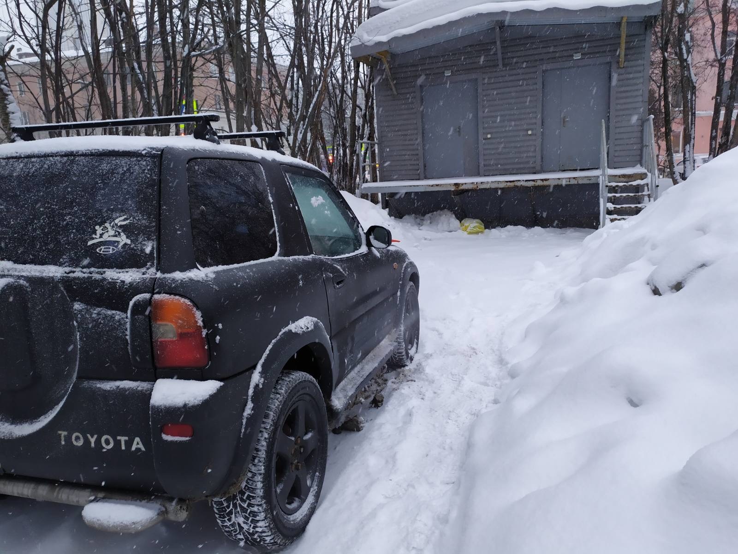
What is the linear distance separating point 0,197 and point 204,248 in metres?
0.89

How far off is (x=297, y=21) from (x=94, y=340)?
1494 centimetres

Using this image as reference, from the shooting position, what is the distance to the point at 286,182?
271 centimetres

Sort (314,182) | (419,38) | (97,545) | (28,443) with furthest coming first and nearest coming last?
(419,38), (314,182), (97,545), (28,443)

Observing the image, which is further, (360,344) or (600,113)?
(600,113)

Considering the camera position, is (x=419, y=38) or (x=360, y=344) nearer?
(x=360, y=344)

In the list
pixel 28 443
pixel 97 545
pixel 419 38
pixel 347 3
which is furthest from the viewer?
pixel 347 3

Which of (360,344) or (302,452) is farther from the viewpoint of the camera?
(360,344)

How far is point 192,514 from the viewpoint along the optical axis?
2.56m

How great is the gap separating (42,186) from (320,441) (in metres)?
1.74

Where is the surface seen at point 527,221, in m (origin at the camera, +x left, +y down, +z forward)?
(-4.54, -1.59, 14.02)

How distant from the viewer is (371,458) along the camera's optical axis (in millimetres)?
3025

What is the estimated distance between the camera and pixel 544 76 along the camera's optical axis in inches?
514

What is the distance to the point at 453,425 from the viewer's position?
340cm

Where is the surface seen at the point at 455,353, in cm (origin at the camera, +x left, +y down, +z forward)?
(-86, 76, 485)

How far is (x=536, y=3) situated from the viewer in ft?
37.1

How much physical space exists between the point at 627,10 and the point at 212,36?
9.99m

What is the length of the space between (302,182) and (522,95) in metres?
12.0

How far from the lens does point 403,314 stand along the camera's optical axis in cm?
432

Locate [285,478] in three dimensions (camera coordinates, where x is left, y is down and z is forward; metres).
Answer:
(0.39, 0.94, 2.28)

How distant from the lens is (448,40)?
13.2 m

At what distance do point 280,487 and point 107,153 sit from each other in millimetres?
1613

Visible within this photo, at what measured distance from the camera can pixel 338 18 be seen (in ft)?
55.8
